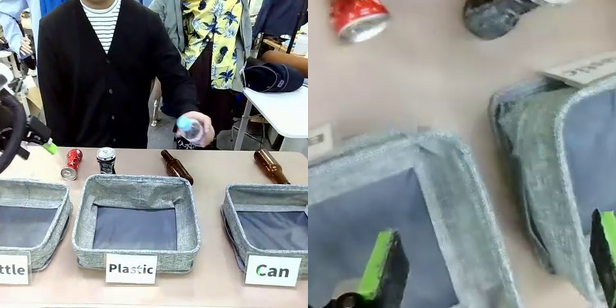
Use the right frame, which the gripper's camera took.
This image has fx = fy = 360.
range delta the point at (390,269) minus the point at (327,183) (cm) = -18.8
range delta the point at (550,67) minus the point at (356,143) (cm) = 10.6
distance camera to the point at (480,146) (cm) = 36.0
